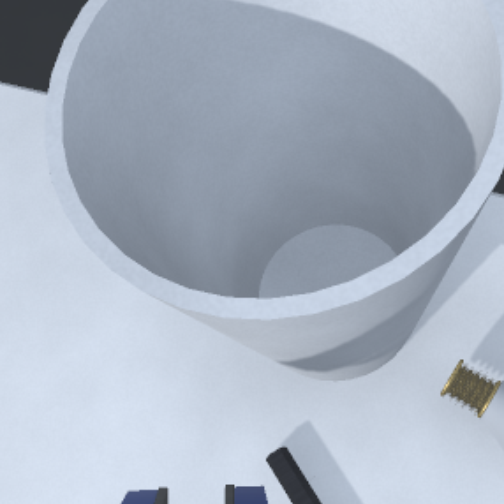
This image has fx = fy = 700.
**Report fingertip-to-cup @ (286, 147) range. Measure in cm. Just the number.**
8.9

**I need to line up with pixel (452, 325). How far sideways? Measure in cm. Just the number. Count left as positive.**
-7.2

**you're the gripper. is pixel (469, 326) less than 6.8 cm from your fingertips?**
No.

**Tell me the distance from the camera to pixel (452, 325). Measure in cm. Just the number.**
20.5

